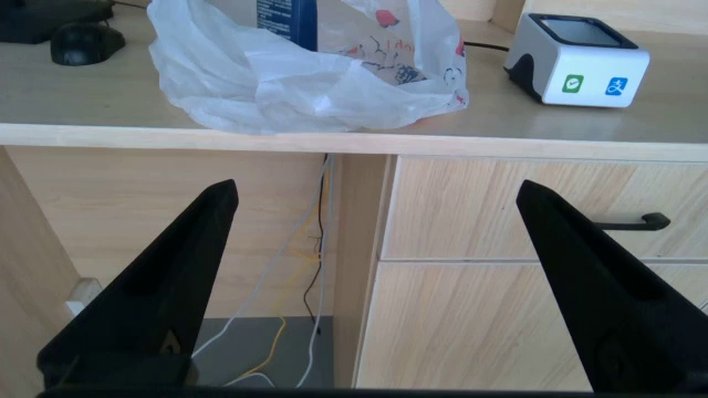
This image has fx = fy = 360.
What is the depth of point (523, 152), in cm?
29.3
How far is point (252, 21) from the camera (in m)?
0.32
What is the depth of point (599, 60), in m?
0.34
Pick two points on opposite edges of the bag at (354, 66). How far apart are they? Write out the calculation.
Real span ≈ 28.4 cm
Edges: (156, 66), (465, 66)
Apparent span = 465 - 156 = 309 px
